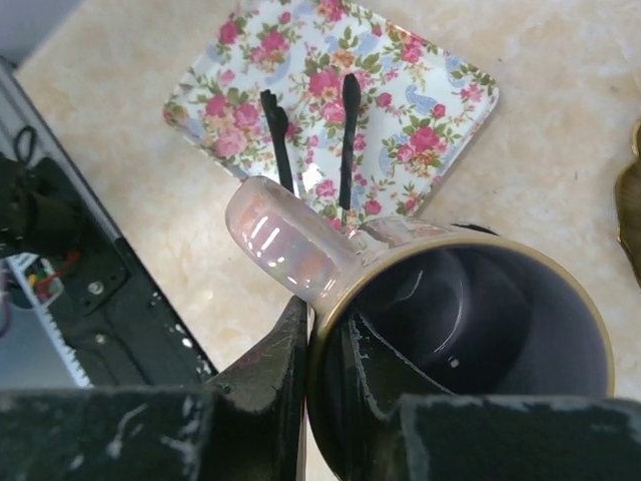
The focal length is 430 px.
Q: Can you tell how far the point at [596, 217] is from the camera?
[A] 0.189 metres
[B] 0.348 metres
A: B
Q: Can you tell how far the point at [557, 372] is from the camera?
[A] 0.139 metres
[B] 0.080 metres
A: A
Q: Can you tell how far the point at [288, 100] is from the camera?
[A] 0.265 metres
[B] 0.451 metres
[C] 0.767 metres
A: B
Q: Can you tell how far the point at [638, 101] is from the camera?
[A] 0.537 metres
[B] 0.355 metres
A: B
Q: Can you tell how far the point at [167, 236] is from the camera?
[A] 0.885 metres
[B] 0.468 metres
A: B
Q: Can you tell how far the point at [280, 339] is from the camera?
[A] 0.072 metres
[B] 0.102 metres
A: B
